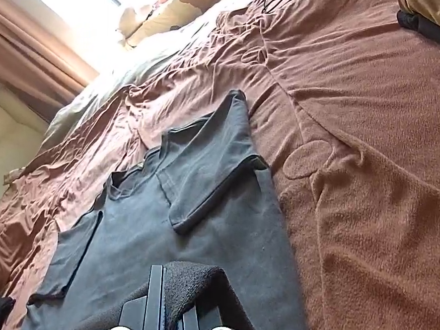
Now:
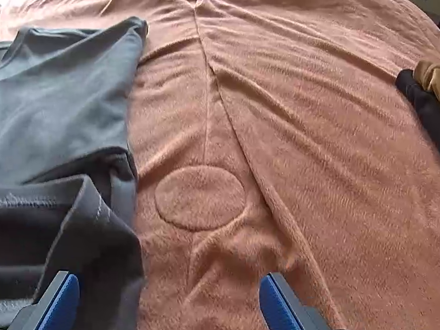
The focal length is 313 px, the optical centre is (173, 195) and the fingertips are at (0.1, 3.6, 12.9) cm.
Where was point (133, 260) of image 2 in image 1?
[278, 202]
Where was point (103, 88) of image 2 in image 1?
[232, 135]
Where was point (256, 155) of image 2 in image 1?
[329, 123]
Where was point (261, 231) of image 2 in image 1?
[344, 155]
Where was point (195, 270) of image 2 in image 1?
[315, 193]
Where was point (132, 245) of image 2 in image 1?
[278, 200]
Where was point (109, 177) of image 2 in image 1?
[253, 172]
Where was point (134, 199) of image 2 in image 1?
[271, 178]
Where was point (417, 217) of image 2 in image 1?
out of view
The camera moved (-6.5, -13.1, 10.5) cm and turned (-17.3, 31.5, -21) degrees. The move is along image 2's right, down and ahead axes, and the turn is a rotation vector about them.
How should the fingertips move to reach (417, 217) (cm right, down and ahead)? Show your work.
In image 1: out of view, so can't triangulate
Depth ≈ 19.6 cm
Right of the camera ≈ 19.9 cm
Down from the camera ≈ 1.8 cm
Offset = (right, down, depth) - fingertips = (19.9, 1.8, 19.6) - (0.1, 3.6, 12.9) = (19.8, -1.8, 6.7) cm
Between the fingers? no
